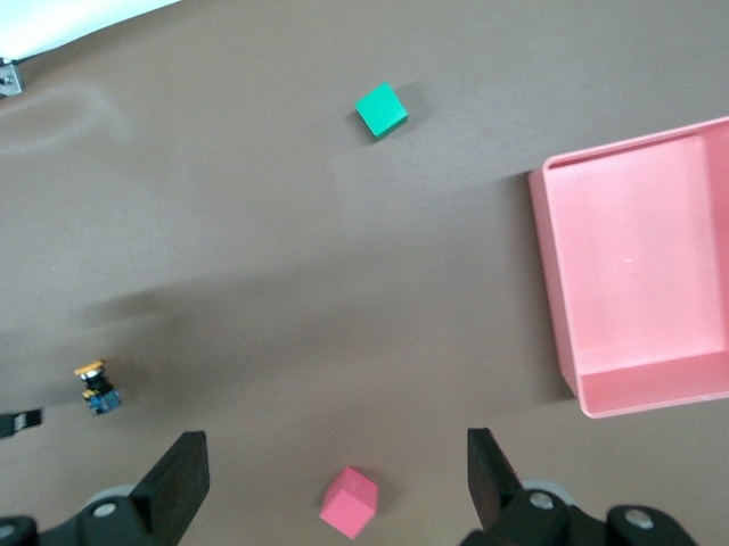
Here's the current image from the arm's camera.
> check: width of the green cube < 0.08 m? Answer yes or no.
yes
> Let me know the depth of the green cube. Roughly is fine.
0.55 m
